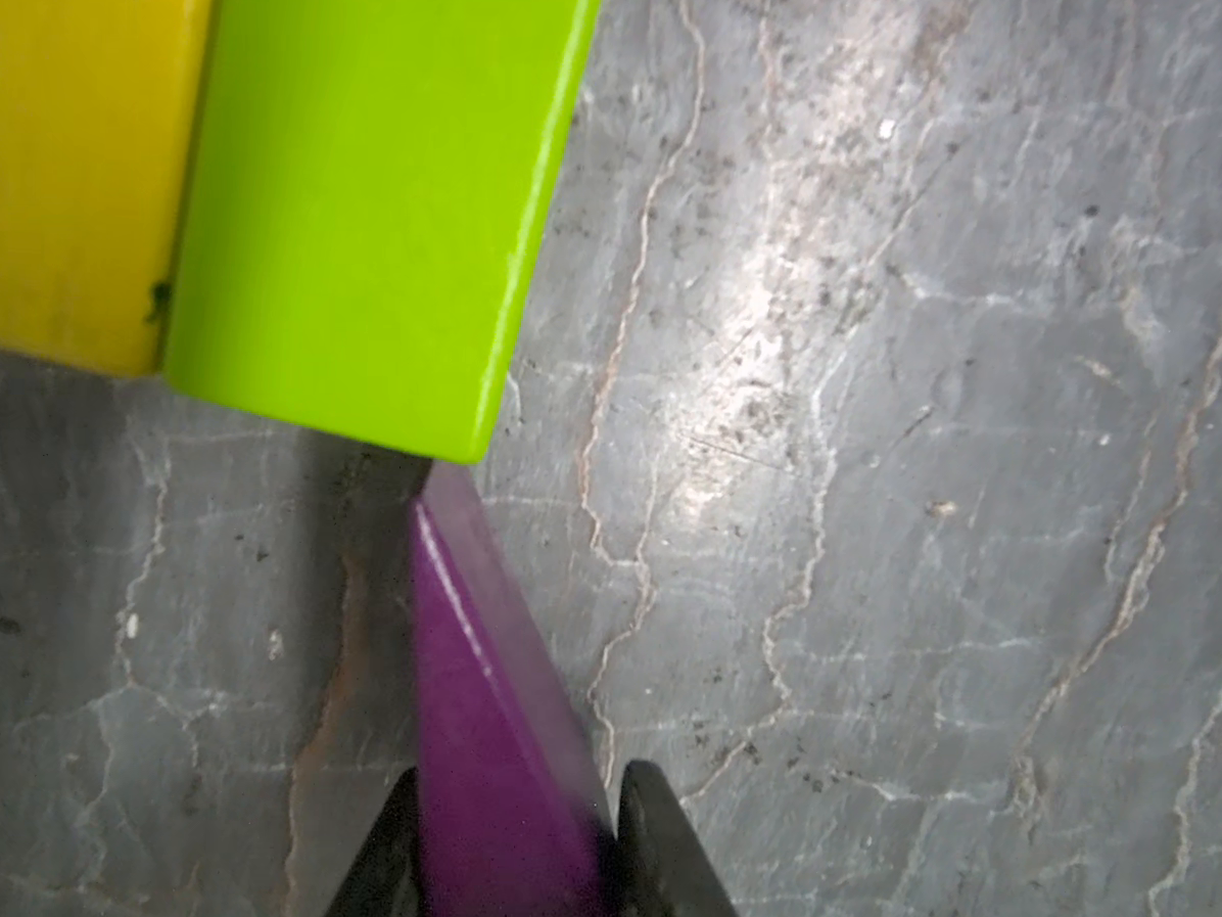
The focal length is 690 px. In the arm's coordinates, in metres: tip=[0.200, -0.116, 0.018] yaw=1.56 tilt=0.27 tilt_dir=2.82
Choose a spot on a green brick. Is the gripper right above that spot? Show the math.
Green brick: pixel (389, 157)
Where the gripper would land: (530, 811)
Offset right in the picture ≈ -0.013 m
Offset up in the picture ≈ 0.077 m
Picture right, in the arm's axes = (cos(yaw), sin(yaw)) = (cos(1.56), sin(1.56)) = (0.011, 1.000)
Picture up, in the arm's axes = (-sin(yaw), cos(yaw)) = (-1.000, 0.011)
Move = offset right × picture right + offset up × picture up = -0.013 × (0.011, 1.000) + 0.077 × (-1.000, 0.011) = (-0.077, -0.012) m
Goal = tip + move = (0.200, -0.116) + (-0.077, -0.012) = (0.123, -0.128) m
Distance to move = √((-0.077)² + (-0.012)²) = 0.078 m
Lined up (within 0.02 m)? 0.078 ≥ 0.02, so no
